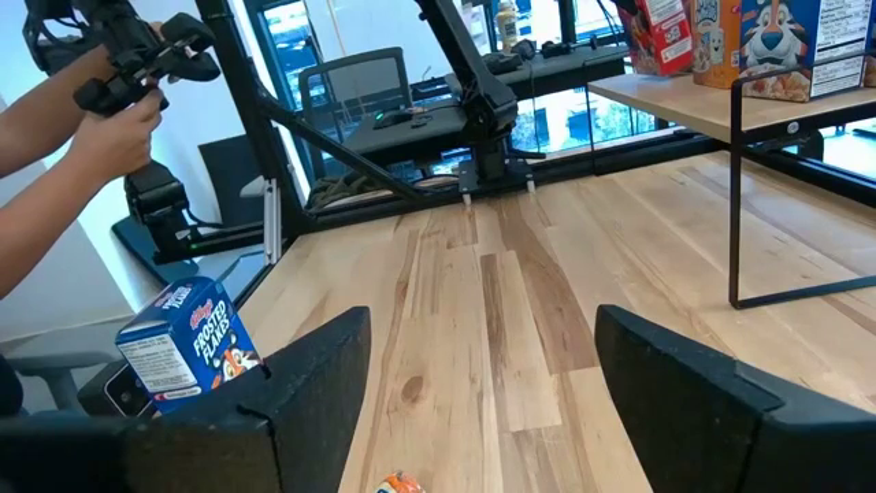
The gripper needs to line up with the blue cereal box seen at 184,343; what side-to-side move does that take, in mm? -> 187 millimeters to the left, roughly.
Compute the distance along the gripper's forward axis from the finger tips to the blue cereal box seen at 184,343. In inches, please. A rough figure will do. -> 6 inches more.
